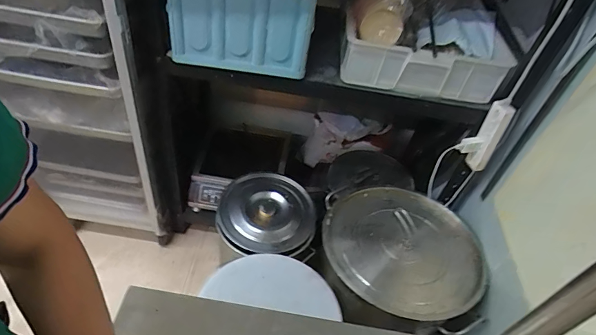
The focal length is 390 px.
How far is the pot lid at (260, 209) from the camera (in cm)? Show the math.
Endpoints: (215, 215), (317, 215)
True span ~ 33.4 cm
Span in the image = 317 - 215 = 102 px
Depth = focal length * true span / span in the image = 390 * 33.4 / 102 = 127.7 cm
